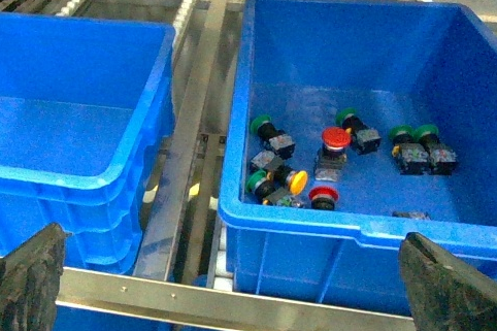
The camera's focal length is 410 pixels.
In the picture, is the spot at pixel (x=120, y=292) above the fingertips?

no

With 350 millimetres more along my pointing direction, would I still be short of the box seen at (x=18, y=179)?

no

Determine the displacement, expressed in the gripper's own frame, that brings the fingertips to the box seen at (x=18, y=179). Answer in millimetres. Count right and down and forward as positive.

(-168, 145, 236)

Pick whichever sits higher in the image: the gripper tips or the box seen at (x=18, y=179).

the box seen at (x=18, y=179)

